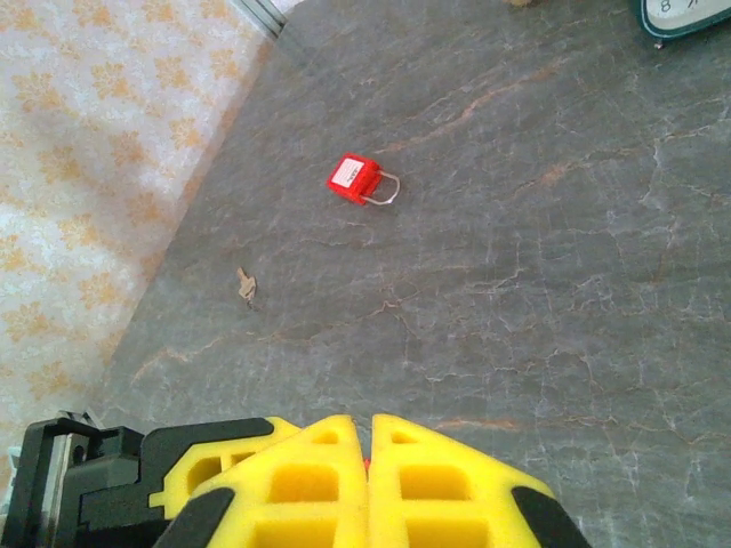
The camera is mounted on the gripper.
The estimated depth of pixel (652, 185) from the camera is 26.0 cm.
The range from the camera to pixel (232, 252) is 53.1 cm.
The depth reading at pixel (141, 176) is 69.1 cm.
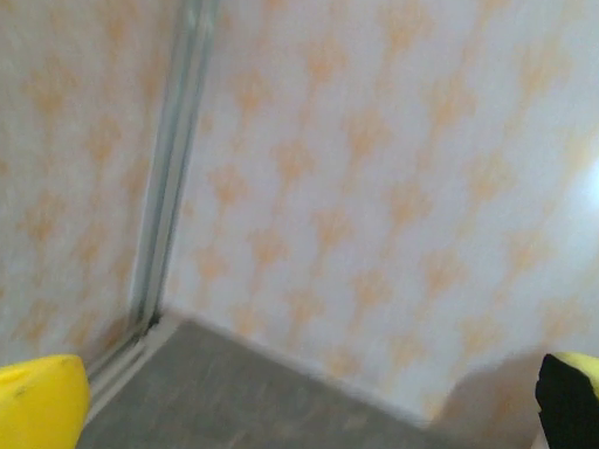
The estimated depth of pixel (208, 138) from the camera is 57.8 cm.
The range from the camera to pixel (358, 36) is 48.2 cm.
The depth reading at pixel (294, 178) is 56.3 cm.
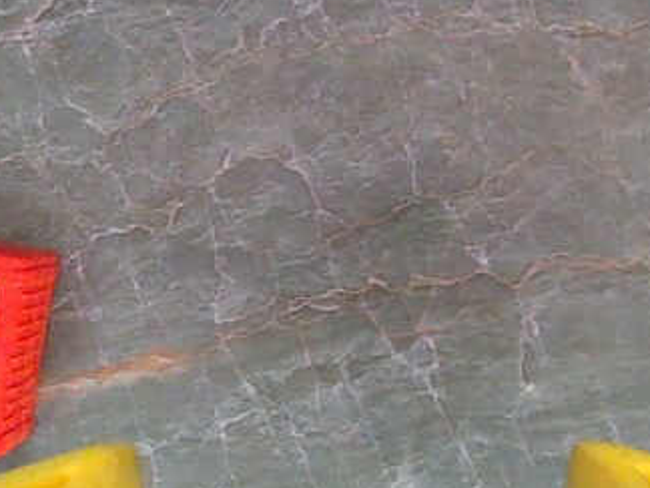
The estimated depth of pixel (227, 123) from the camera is 18.5 cm.
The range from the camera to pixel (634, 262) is 17.8 cm.
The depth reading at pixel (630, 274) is 17.9 cm.
